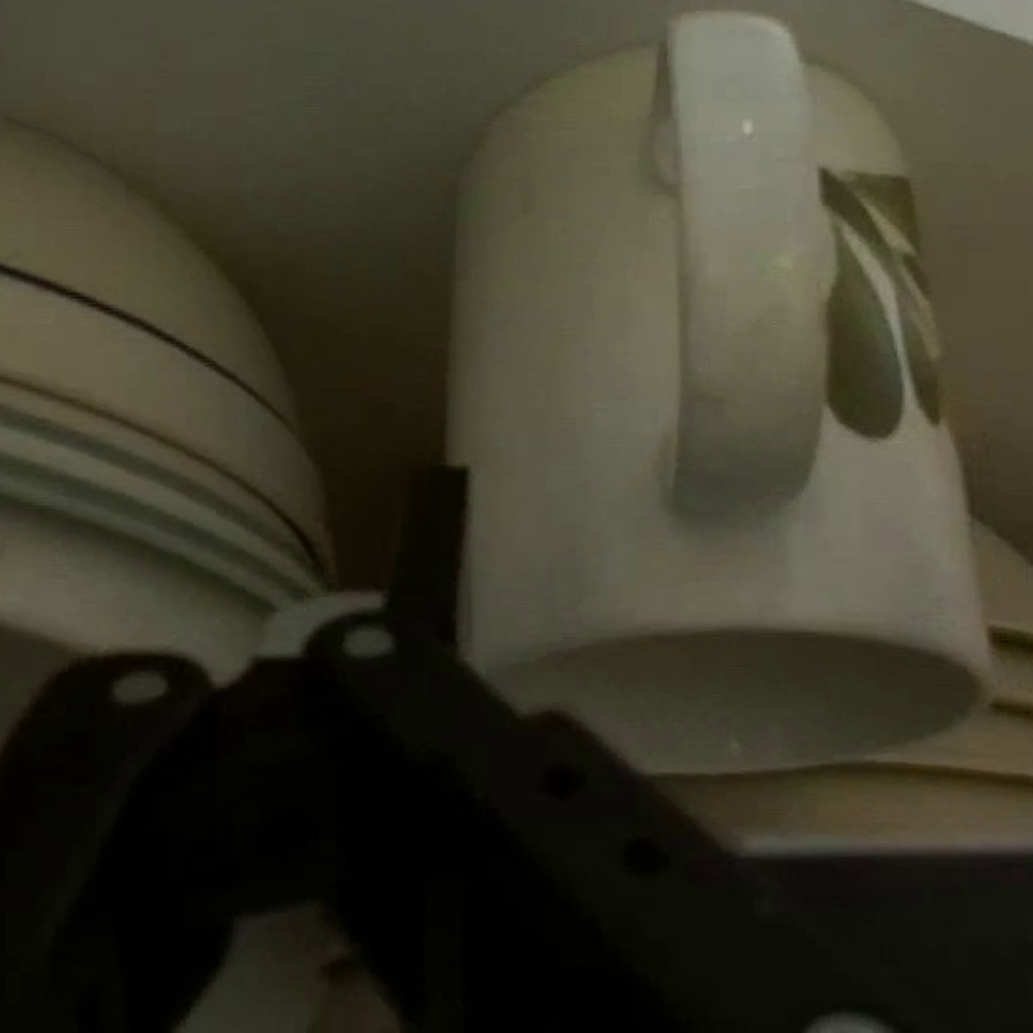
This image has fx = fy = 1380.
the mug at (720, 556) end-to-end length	12cm
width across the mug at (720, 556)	7cm
